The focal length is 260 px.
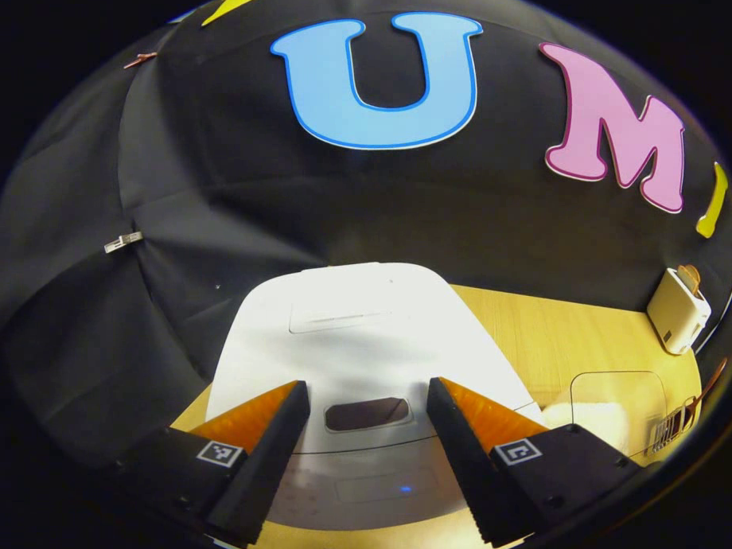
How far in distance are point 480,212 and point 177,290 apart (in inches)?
29.03

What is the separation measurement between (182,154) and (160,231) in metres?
0.226

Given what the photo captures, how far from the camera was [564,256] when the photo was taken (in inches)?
14.75

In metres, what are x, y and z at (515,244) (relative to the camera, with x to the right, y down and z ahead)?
(0.272, -0.063, 0.402)

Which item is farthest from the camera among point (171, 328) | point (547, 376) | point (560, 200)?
point (171, 328)

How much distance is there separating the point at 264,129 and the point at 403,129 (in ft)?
0.817

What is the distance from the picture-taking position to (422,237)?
1.516ft

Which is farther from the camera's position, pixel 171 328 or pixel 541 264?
pixel 171 328

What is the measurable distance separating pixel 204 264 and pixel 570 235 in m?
0.831

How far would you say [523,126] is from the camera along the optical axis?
0.246 metres

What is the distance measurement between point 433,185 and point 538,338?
15.15 inches

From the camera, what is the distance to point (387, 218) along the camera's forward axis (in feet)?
1.481

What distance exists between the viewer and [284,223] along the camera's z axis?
1.761 ft

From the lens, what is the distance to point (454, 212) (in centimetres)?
39.7

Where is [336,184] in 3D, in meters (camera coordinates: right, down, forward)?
(-0.052, -0.179, 0.421)

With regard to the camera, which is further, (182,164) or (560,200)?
(182,164)

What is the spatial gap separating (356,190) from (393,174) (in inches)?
3.02

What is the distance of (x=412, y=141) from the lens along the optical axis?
1.039ft

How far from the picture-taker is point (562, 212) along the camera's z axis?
316 mm

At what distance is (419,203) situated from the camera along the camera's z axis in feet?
1.328

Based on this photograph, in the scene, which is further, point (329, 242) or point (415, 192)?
point (329, 242)

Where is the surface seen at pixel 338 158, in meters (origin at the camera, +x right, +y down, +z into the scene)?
(-0.045, -0.217, 0.378)

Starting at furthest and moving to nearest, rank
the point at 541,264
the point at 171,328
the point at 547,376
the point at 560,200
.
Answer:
the point at 171,328, the point at 541,264, the point at 547,376, the point at 560,200
